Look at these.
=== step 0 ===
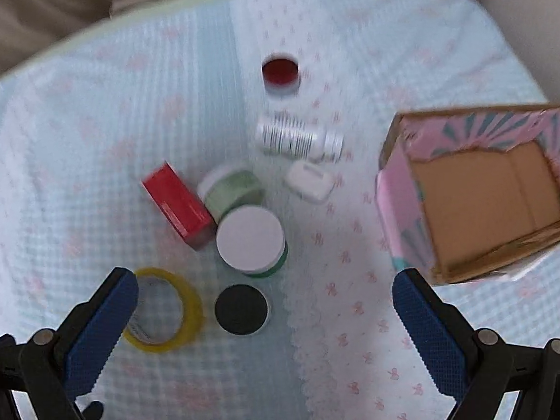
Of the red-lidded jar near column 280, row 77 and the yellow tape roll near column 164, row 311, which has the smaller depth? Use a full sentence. Of the yellow tape roll near column 164, row 311 and the red-lidded jar near column 280, row 77, the one nearer the lens is the yellow tape roll.
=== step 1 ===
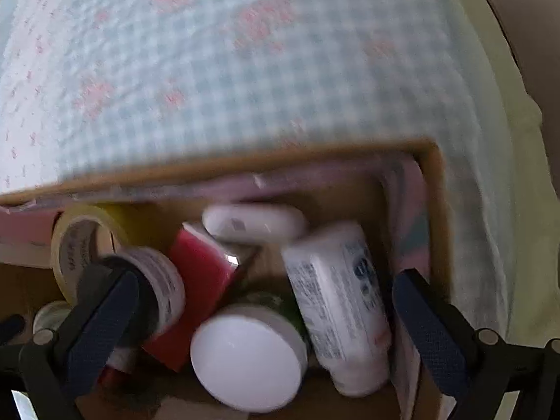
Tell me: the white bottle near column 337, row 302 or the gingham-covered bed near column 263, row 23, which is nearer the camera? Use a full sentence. Of the white bottle near column 337, row 302 and the gingham-covered bed near column 263, row 23, the one in front from the camera's view is the white bottle.
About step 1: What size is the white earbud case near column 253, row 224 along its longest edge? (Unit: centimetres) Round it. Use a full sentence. Judging from the image, the white earbud case near column 253, row 224 is about 6 centimeters long.
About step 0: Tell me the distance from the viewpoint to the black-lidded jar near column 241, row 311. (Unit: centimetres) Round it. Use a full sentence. From the lens, the black-lidded jar near column 241, row 311 is about 28 centimeters away.
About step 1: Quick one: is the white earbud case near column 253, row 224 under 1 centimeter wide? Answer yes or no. No
